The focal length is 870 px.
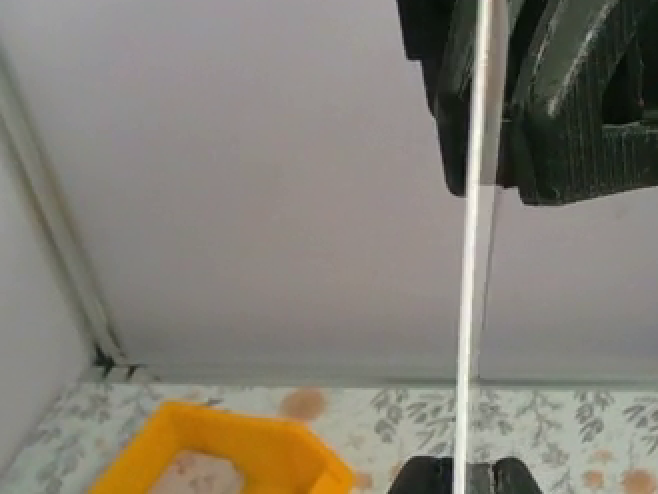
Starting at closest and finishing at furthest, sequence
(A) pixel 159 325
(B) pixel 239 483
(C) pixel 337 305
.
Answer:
1. (B) pixel 239 483
2. (C) pixel 337 305
3. (A) pixel 159 325

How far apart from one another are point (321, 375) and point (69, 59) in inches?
15.80

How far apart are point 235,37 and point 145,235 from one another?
0.26 m

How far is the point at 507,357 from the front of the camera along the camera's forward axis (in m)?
0.91

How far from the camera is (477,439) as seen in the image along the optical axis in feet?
2.59

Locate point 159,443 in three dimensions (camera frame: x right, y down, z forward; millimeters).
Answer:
(-143, 168, 786)

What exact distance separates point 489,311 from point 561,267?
9.2 centimetres

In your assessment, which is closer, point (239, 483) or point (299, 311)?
point (239, 483)

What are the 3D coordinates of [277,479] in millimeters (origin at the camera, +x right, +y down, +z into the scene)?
(-41, 199, 773)

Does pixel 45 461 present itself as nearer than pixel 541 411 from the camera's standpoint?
No

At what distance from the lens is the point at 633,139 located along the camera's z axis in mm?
128

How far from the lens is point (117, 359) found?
3.375 ft

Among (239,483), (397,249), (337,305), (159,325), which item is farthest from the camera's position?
(159,325)

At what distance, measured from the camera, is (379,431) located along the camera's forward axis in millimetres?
821

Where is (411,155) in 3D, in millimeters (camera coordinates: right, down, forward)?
(78, -85, 797)

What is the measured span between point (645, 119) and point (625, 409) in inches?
27.16

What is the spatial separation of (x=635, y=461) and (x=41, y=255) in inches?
24.32

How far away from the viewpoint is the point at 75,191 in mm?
914

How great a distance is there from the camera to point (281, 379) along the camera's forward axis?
936mm

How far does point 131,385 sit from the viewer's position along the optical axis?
0.95 m

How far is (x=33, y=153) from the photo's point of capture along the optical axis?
2.903ft

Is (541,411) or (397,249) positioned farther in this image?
(397,249)

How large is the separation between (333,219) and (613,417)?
1.064ft
